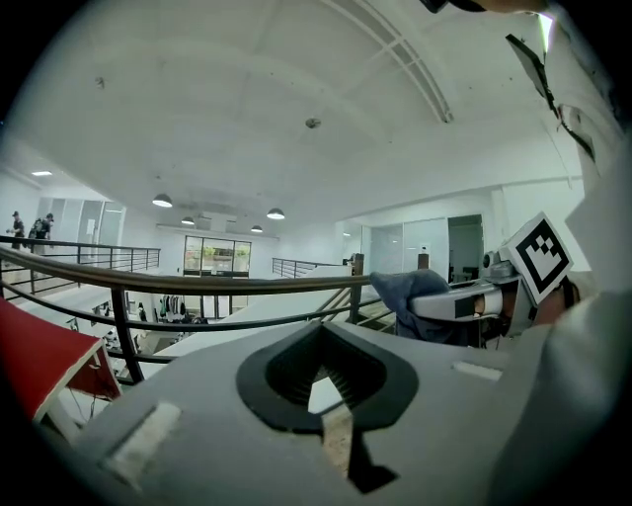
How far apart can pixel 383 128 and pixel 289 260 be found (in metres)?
5.369

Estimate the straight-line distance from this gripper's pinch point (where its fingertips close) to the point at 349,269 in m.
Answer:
3.002

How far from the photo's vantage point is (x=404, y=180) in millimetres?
2182

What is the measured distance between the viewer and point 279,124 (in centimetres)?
228.8

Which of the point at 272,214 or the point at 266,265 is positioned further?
the point at 266,265

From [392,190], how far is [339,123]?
156.1cm

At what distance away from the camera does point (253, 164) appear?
340.9cm

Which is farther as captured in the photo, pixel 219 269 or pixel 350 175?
pixel 219 269

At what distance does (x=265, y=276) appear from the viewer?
8.109m

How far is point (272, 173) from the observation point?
3776 millimetres

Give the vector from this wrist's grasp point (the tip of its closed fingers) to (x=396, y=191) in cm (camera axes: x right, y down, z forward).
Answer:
(132.4, -108.5, 220.6)

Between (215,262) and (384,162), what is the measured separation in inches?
322.07

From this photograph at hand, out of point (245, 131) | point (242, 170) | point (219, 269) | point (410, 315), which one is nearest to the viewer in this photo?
point (410, 315)

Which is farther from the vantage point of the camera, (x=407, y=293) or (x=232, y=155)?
(x=232, y=155)

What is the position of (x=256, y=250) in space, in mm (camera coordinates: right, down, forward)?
(-3454, -29, 7876)

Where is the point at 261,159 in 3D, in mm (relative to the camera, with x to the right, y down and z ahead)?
(-1435, -2272, 3246)

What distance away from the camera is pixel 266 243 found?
26.735 feet

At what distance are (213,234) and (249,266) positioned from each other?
249.2 centimetres

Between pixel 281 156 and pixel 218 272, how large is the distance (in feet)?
21.646

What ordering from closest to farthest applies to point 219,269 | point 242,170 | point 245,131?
1. point 245,131
2. point 242,170
3. point 219,269

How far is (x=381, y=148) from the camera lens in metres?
2.513

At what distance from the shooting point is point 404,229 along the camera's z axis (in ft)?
13.386

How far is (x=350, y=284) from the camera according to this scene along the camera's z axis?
971 millimetres

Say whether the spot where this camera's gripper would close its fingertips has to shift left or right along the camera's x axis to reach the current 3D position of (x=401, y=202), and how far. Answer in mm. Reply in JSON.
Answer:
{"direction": "right", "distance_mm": 1365}

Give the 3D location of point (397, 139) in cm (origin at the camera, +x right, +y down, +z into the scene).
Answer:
(145.9, -207.5, 222.4)

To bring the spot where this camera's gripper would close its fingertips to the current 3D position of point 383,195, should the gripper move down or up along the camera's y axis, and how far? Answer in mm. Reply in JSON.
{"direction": "up", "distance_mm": 1081}

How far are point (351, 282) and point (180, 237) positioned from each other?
27.619 ft
